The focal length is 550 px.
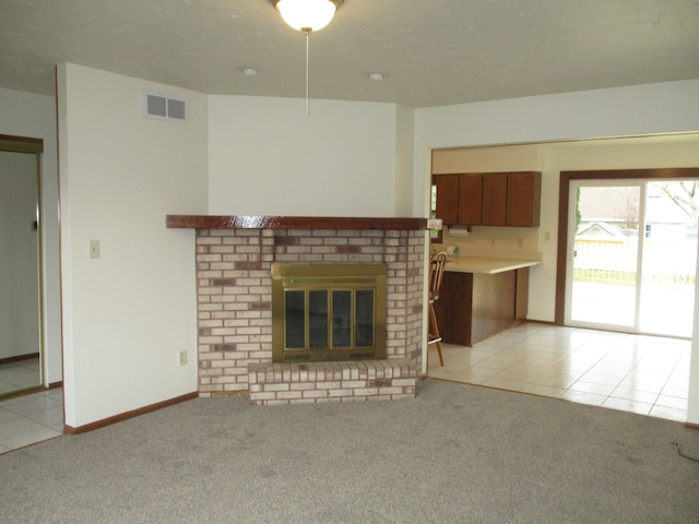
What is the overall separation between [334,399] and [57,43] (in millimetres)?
2880

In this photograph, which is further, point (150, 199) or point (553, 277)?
point (553, 277)

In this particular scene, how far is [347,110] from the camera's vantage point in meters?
4.34

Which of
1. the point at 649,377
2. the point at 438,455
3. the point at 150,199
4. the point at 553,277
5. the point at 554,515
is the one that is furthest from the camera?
the point at 553,277

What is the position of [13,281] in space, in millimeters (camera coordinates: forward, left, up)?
(5164, 3129, -178)

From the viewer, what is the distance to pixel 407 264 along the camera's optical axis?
4492mm

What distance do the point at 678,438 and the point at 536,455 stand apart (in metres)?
1.06

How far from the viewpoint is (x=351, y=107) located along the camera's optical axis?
14.3ft

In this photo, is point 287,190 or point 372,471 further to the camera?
point 287,190

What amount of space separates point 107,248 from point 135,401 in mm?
1092

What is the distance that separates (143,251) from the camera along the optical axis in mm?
3838

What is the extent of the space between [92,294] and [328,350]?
177 centimetres

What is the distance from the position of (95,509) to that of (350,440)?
1461mm

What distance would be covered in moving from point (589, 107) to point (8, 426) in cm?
452

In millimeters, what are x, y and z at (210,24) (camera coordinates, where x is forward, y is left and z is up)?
(2633, 661, 1128)

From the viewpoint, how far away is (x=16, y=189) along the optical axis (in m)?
5.09

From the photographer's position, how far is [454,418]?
151 inches

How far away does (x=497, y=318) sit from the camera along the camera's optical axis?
666 cm

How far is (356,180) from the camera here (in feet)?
14.4

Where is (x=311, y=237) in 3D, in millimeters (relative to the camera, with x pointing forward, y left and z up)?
(4332, 294, 192)

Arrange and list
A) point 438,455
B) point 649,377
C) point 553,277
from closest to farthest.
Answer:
1. point 438,455
2. point 649,377
3. point 553,277

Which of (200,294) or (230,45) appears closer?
(230,45)

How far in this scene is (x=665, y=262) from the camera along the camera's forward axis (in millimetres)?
6625
